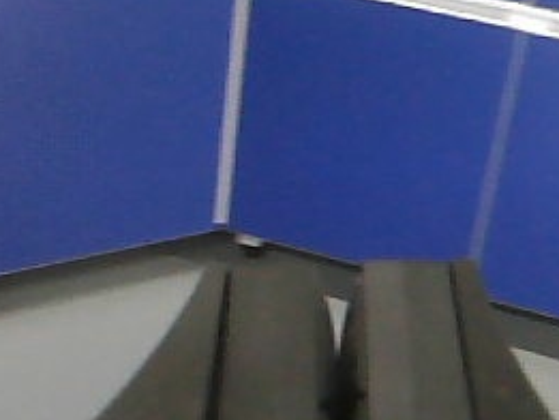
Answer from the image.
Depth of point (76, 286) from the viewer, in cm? 163.8
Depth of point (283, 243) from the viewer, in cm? 165.9
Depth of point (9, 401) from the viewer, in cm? 141.5
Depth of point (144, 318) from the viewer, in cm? 158.8
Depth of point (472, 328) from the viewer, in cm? 10.3
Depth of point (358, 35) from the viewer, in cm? 144.6
